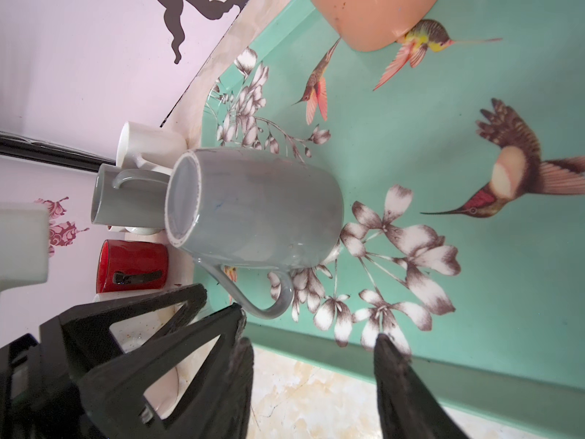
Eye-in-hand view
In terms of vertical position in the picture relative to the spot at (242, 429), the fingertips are further up.
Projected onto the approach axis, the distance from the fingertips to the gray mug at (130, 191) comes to 9.9 in.
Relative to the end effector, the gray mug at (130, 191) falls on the left.
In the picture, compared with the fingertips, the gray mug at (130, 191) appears higher.
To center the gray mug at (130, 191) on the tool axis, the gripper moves 10.0 in left and 1.6 in down.
